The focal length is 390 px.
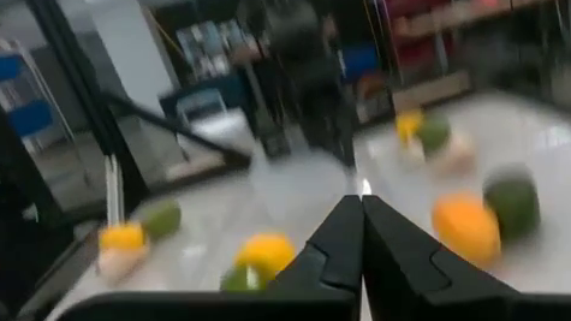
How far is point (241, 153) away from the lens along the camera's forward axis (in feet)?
2.460

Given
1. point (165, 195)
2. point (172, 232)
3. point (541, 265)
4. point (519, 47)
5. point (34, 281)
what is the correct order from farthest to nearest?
1. point (519, 47)
2. point (34, 281)
3. point (165, 195)
4. point (172, 232)
5. point (541, 265)

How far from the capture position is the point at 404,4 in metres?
3.491

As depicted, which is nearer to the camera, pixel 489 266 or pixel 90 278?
pixel 489 266

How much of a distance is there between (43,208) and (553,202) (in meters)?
0.888

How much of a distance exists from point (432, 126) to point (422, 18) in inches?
131.06

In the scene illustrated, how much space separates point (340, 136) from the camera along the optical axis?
0.465 metres

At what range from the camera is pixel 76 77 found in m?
0.703

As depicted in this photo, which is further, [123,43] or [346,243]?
[123,43]

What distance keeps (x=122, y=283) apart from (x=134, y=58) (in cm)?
454.3

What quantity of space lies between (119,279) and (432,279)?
524mm

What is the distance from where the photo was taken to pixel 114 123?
0.736 metres

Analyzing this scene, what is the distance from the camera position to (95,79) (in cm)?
71.6

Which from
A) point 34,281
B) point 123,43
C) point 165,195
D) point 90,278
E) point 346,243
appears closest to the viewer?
point 346,243

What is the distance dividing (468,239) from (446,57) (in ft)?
12.001

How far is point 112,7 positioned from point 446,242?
4.879 meters

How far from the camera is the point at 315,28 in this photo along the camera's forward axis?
18.72 inches

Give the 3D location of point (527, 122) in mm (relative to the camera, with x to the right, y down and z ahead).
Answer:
(367, -58, 557)

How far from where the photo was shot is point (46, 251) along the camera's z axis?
9.437 feet

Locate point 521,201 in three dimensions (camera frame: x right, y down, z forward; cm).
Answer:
(20.7, 3.6, 32.5)

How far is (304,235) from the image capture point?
47.5 cm

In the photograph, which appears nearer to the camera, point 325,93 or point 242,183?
point 325,93

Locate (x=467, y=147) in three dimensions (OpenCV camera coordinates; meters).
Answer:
(0.232, -0.017, 0.478)
